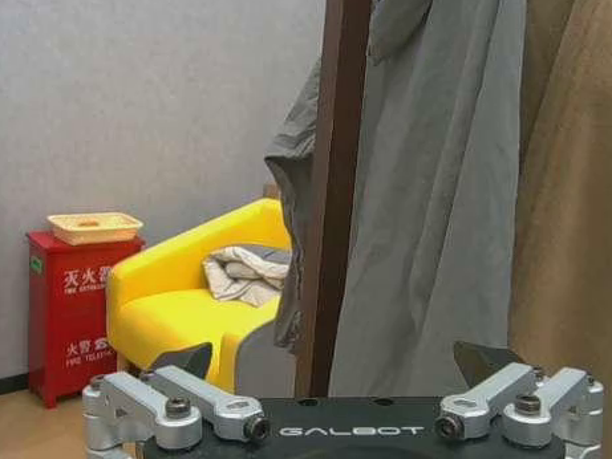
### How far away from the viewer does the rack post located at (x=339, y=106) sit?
The camera is 592 millimeters from the rack post located at (x=339, y=106).

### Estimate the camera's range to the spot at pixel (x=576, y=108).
About 423 millimeters from the camera.

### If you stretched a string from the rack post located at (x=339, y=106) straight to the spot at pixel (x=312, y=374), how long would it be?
322 millimeters or so.

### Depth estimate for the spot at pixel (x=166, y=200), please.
I'd say 2208 millimeters.

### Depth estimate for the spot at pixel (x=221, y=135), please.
Depth: 2335 millimeters.

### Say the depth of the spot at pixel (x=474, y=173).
Around 392 millimeters.

